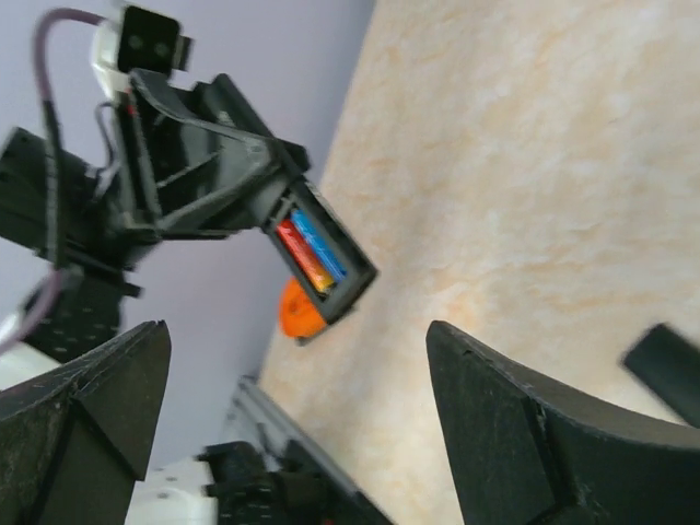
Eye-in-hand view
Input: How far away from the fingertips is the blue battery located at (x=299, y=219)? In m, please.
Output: ~0.085 metres
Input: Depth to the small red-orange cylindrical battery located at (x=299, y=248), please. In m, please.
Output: ~0.222 metres
